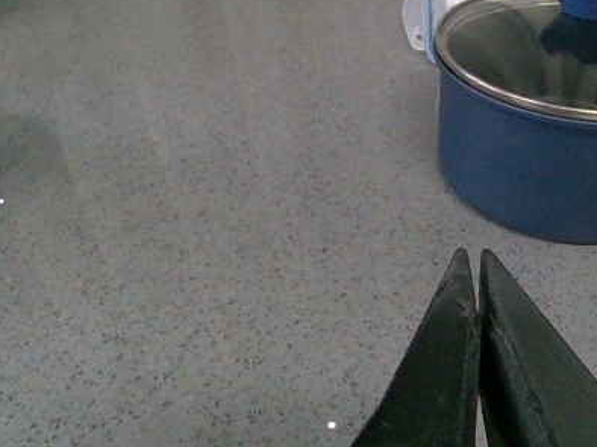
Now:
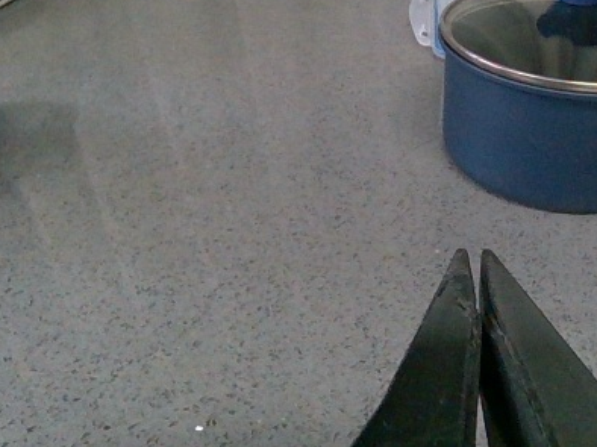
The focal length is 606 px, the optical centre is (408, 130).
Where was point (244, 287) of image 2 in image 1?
[221, 334]
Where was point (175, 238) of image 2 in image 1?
[147, 275]
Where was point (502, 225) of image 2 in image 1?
[502, 258]
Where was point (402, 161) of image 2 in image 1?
[394, 183]
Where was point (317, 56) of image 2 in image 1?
[304, 62]
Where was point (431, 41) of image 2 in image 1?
[425, 46]
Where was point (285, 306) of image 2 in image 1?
[266, 357]
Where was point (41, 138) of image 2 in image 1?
[7, 157]
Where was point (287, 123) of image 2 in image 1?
[271, 139]
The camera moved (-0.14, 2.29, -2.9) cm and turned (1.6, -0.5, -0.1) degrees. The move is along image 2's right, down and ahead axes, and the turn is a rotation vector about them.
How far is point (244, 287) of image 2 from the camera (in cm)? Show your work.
In image 1: (221, 334)
Lens distortion: small
Corrected for the turn = (221, 334) rotated by (-1.6, 0.5, 0.1) degrees = (225, 352)
Disparity in y = 352 - 287 = 65 px
Pixels from centre = 352 - 130 = 222 px
Depth = (focal length * move down - pixels from centre * move ahead) / disparity = (606 * 2.29 - 222 * (-2.9)) / 65 = (1387.74 - (-643.8)) / 65 = 2031.54 / 65 = 31.3 cm
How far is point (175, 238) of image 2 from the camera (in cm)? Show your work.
In image 1: (147, 275)
Lens distortion: small
Corrected for the turn = (147, 275) rotated by (-1.6, 0.5, 0.1) degrees = (151, 292)
Disparity in y = 292 - 238 = 54 px
Pixels from centre = 292 - 130 = 162 px
Depth = (focal length * move down - pixels from centre * move ahead) / disparity = (606 * 2.29 - 162 * (-2.9)) / 54 = (1387.74 - (-469.8)) / 54 = 1857.54 / 54 = 34.4 cm
